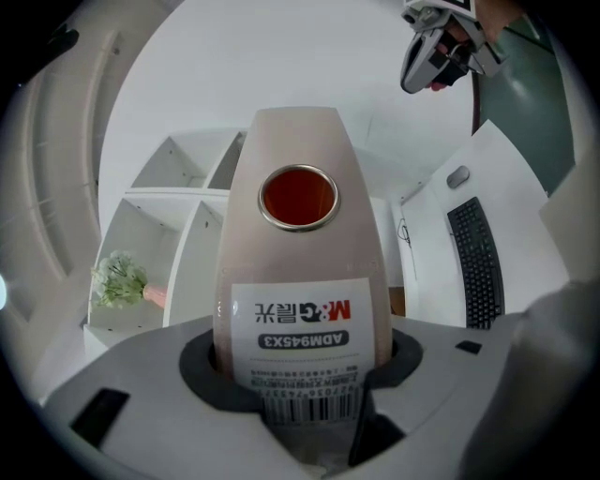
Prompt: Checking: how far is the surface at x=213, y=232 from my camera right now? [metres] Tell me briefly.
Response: 0.356 m, roughly.

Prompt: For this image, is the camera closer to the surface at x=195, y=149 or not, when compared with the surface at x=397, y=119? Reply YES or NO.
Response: NO

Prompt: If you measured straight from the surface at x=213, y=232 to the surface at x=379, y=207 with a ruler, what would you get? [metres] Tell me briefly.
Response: Straight line: 0.767 m.

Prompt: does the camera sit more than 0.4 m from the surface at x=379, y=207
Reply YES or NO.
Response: YES

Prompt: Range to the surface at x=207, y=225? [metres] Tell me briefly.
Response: Maybe 0.324 m.

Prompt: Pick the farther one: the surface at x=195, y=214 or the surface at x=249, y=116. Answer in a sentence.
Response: The surface at x=249, y=116 is the more distant one.

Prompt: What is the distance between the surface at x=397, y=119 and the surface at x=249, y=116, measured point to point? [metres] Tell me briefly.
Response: Roughly 0.508 m.

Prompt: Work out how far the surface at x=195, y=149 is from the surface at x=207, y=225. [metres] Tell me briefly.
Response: Estimated: 0.382 m.

